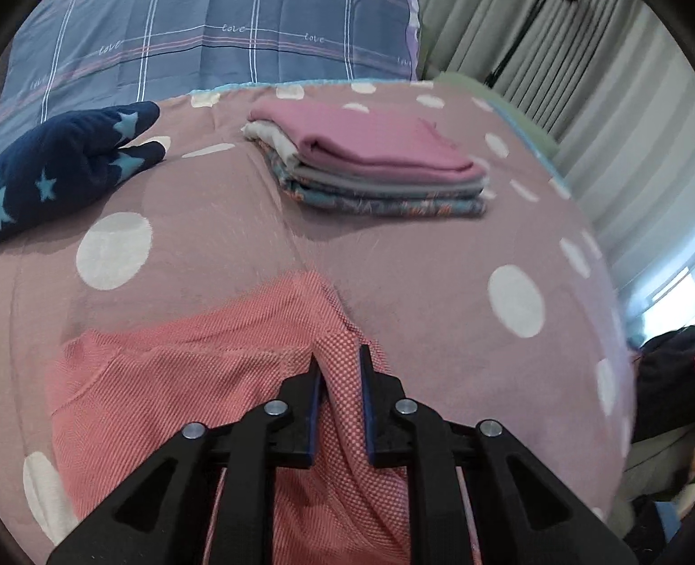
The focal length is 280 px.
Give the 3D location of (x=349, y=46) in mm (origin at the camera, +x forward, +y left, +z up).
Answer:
(659, -12, 770)

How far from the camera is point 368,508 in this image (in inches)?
2.93

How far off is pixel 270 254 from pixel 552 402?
0.860 ft

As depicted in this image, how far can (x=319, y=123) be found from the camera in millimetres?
188

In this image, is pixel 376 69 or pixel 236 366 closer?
pixel 236 366

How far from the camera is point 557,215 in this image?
1.252ft

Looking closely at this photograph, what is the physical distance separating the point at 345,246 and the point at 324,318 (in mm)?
74

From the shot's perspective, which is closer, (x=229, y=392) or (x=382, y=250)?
(x=229, y=392)

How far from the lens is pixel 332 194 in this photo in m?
0.21

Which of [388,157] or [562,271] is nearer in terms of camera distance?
[388,157]

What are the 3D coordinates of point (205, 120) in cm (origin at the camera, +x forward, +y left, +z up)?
(39.9, 26.3, 30.3)

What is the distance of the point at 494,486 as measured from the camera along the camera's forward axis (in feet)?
0.15

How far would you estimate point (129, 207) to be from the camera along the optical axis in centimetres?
17.0

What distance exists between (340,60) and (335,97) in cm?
30.3

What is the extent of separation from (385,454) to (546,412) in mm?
199

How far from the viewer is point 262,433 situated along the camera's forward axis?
0.215 feet

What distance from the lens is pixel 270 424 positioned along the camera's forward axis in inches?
2.75
